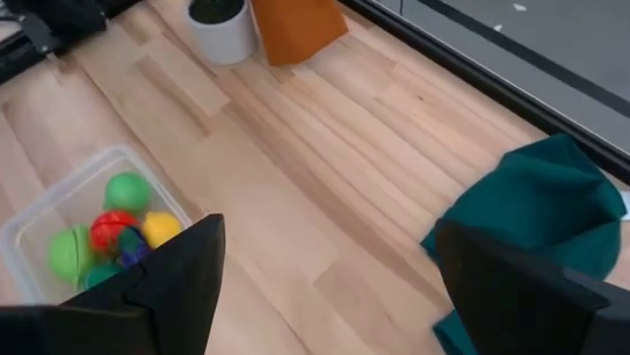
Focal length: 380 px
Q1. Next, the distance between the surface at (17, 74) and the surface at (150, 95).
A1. 253mm

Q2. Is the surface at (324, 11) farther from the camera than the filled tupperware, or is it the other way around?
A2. the surface at (324, 11)

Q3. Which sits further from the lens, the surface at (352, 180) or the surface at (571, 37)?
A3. the surface at (571, 37)

